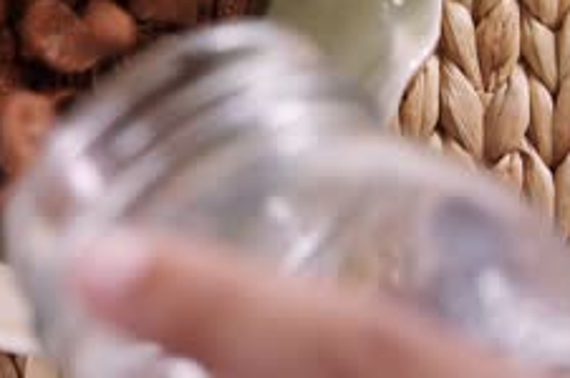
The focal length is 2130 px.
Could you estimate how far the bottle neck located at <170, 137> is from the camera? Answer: 40.9 cm
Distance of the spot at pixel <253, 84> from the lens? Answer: 41.3 cm
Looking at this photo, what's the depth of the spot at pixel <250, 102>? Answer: 41.2 cm
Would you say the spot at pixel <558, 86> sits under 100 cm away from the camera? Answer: Yes
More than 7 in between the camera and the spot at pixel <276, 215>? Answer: Yes
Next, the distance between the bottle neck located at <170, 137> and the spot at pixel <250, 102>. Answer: 1.7 cm
